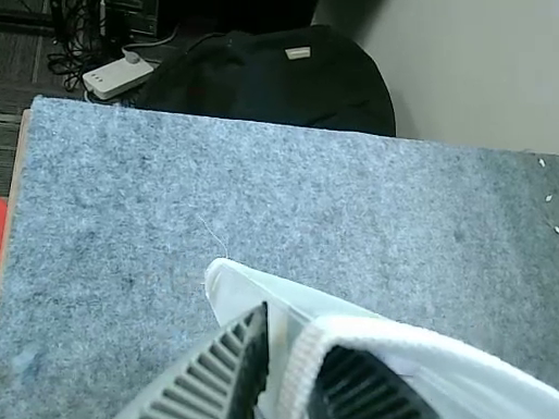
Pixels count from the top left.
direction to move the power strip to reach the black bag at <273, 82>, left or right: right
In distance from the camera, the black bag at <273, 82> compared with the power strip is closer.
